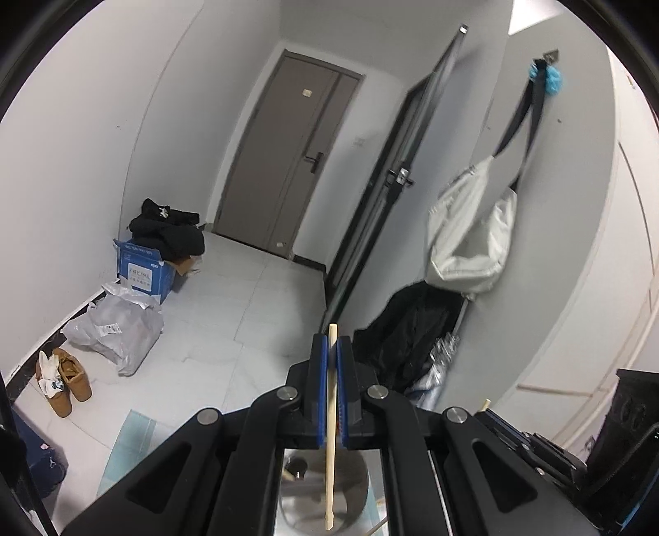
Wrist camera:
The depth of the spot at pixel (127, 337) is 708mm.
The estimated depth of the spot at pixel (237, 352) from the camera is 1121mm.
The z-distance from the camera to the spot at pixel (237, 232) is 2428mm.
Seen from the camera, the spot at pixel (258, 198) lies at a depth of 2304mm.
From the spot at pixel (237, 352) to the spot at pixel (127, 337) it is 535mm.
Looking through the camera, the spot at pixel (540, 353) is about 314mm away.
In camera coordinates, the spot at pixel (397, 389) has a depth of 546mm.
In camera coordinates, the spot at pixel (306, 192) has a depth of 2296mm.
